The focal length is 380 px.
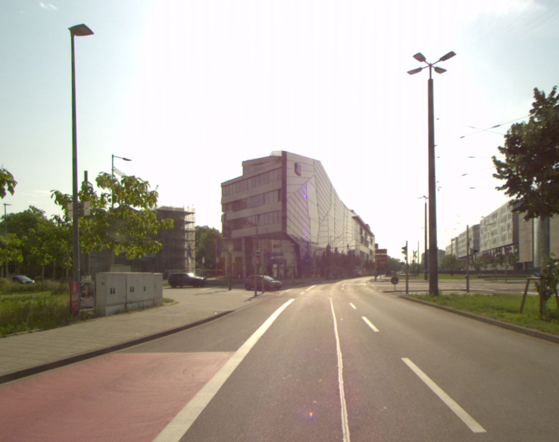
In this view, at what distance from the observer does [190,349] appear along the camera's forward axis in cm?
834

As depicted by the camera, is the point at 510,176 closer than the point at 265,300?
Yes

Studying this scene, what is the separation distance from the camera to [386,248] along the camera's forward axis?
6225cm

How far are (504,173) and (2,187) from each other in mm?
12935

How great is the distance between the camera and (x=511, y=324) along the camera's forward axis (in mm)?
9117

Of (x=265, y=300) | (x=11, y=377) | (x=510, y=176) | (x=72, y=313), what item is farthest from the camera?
(x=265, y=300)

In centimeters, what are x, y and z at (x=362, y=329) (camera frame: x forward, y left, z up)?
(1019, -237, -303)

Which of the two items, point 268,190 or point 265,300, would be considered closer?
point 265,300

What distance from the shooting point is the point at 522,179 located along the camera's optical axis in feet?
34.1

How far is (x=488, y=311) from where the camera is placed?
1217 cm

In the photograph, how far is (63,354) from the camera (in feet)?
25.2

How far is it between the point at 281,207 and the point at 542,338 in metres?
59.5

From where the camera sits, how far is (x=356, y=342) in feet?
27.0

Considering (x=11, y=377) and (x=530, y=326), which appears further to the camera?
(x=530, y=326)

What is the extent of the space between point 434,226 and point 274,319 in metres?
10.6

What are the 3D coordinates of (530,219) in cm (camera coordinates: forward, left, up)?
(986, -680, 3)

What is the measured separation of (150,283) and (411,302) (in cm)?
1194

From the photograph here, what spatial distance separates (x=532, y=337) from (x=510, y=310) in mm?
5710

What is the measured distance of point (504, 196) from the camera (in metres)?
10.5

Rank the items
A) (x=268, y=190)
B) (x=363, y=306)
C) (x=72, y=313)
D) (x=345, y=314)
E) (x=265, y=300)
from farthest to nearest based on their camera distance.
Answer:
(x=268, y=190) > (x=265, y=300) > (x=363, y=306) > (x=345, y=314) > (x=72, y=313)

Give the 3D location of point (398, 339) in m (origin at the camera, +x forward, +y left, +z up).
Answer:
(8.40, -2.80, -2.76)

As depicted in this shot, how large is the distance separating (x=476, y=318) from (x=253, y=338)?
6461mm

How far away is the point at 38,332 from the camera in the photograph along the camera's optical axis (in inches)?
388
